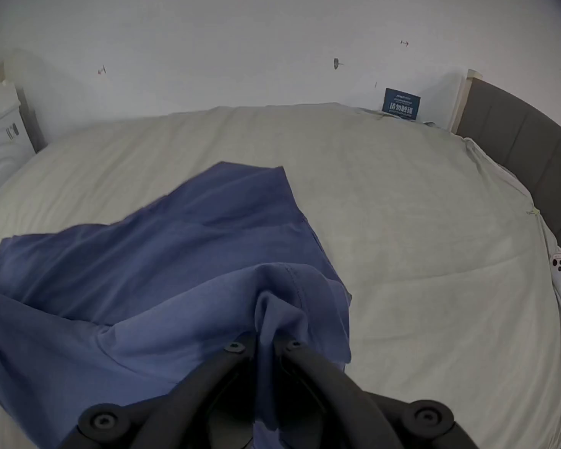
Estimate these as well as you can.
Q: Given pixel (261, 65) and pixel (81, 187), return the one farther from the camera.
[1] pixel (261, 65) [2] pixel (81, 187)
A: 1
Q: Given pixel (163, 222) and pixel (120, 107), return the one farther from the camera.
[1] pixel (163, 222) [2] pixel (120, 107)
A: 2
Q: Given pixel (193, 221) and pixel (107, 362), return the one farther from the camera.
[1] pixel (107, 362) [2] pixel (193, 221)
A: 2
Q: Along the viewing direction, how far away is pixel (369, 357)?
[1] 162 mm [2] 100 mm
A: 1
